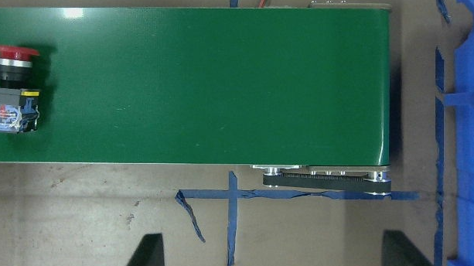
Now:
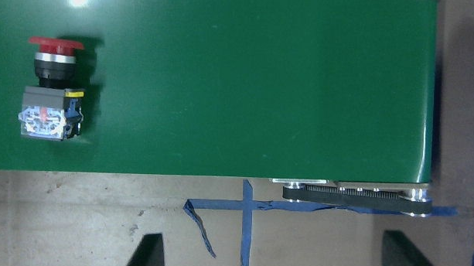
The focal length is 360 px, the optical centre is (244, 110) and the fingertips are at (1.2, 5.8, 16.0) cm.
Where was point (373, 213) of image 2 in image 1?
[344, 198]
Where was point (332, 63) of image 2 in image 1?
[299, 65]
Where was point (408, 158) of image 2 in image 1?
[369, 144]
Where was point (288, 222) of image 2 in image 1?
[269, 208]
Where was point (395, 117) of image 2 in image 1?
[357, 109]
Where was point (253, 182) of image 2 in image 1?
[237, 173]
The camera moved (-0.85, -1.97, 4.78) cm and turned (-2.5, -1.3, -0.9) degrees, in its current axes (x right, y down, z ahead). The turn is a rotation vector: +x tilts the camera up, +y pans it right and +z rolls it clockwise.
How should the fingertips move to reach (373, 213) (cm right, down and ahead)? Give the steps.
Match in image 1: (344, 198)
Lens distortion: small
Without the rotation = (344, 198) rotated by (2.5, 1.3, 0.9) degrees = (351, 184)
Disparity in y = 184 - 213 = -29 px
Pixels from centre = 184 - 110 = 74 px
Depth = (focal length * move down - pixels from centre * move ahead) / disparity = (360 * (-1.97) - 74 * 4.78) / (-29) = (-709.2 - 353.72) / (-29) = -1062.92 / (-29) = 36.7 cm
Right of the camera = (x - centre x) * depth / focal length = (373 - 244) * 36.7 / 360 = 13.2 cm
Down from the camera = (y - centre y) * depth / focal length = (213 - 110) * 36.7 / 360 = 10.5 cm
Offset = (right, down, depth) - fingertips = (13.2, 10.5, 36.7) - (1.2, 5.8, 16.0) = (12.0, 4.7, 20.7) cm
Between the fingers? no
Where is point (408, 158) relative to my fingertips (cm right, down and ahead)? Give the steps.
Match in image 1: (369, 144)
Lens distortion: small
Without the rotation = (369, 144) rotated by (2.5, 1.3, 0.9) degrees = (377, 130)
Disparity in x = 377 - 408 = -31 px
Pixels from centre = 377 - 244 = 133 px
Depth = (focal length * move right - pixels from centre * move ahead) / disparity = (360 * (-0.85) - 133 * 4.78) / (-31) = (-306 - 635.74) / (-31) = -941.74 / (-31) = 30.4 cm
Right of the camera = (x - centre x) * depth / focal length = (408 - 244) * 30.4 / 360 = 13.8 cm
Down from the camera = (y - centre y) * depth / focal length = (158 - 110) * 30.4 / 360 = 4.1 cm
Offset = (right, down, depth) - fingertips = (13.8, 4.1, 30.4) - (1.2, 5.8, 16.0) = (12.6, -1.7, 14.4) cm
Between the fingers? no
